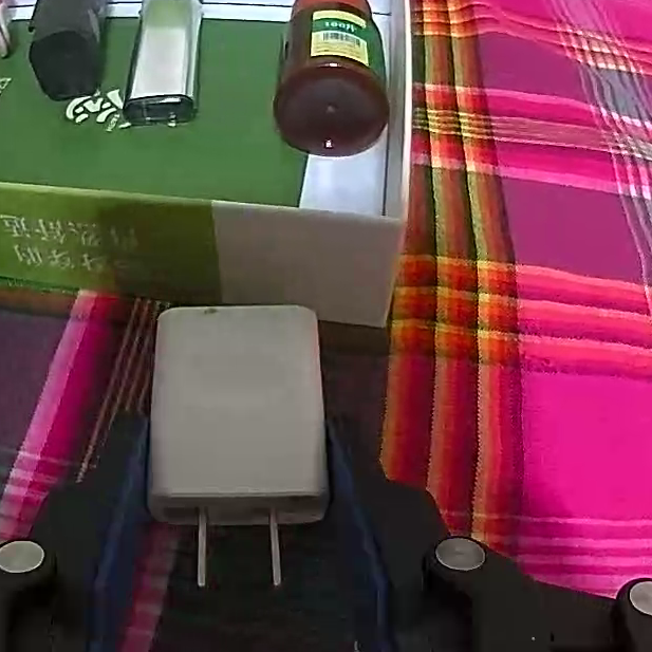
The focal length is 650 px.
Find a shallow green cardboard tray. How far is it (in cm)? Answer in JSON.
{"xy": [120, 237], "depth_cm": 13.7}
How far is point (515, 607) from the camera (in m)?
0.065
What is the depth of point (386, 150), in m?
0.179
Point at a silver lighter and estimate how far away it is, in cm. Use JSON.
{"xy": [165, 68], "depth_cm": 19.8}
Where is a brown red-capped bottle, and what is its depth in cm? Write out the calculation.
Position in the image: (334, 68)
Endpoints: (280, 69), (385, 69)
Span in the image = 385 - 280 = 105 px
Real span ≈ 2.7 cm
Depth = focal length × real span / span in the image = 650 × 2.7 / 105 = 16.7 cm
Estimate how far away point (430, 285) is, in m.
0.151
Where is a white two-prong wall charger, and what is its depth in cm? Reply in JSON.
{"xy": [239, 416], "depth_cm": 11.3}
